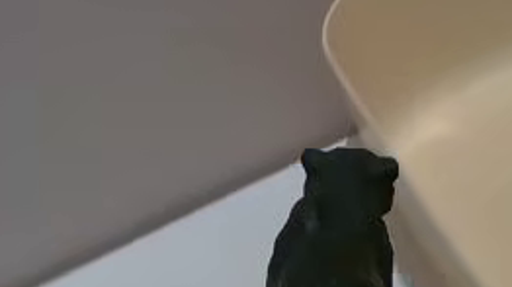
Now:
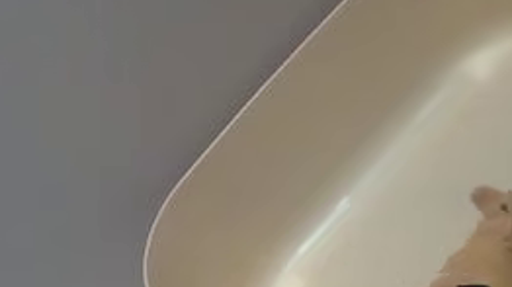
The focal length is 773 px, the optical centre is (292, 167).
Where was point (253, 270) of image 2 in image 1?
[407, 93]
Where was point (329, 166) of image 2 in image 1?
out of view
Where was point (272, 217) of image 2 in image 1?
[449, 48]
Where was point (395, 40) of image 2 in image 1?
out of view
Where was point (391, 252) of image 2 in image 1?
out of view
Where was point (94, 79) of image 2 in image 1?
out of view
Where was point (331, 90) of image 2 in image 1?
out of view
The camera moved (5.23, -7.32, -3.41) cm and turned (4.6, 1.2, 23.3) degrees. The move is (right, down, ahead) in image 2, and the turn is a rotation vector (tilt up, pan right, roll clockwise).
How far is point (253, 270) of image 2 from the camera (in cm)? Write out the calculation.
Match in image 1: (407, 93)
Lens distortion: small
Without the rotation = (407, 93) rotated by (-4.6, -1.2, -23.3) degrees = (364, 118)
Disparity in y = 118 - 270 = -152 px
Pixels from centre = 118 - 167 = -49 px
Depth = (focal length × move down - pixels from centre × move ahead) / disparity = (773 × (-7.32) - (-49) × (-3.41)) / (-152) = (-5658.36 - 167.09) / (-152) = -5825.45 / (-152) = 38.3 cm
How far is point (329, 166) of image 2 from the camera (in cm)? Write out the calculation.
Match in image 1: out of view, so can't triangulate
Depth by eye ≈ 39.7 cm
